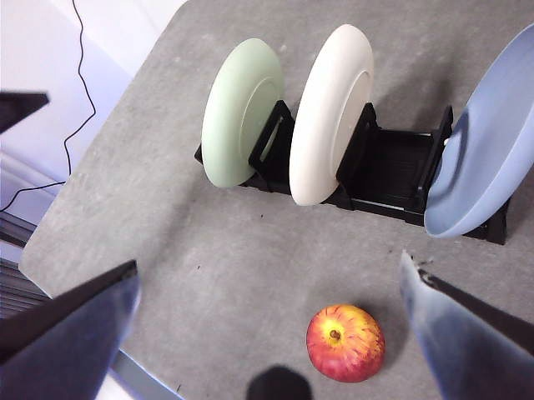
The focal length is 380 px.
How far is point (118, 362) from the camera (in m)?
0.552
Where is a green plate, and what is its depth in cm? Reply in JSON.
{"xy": [243, 112], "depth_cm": 44.6}
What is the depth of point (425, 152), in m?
0.464
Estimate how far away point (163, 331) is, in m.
0.531
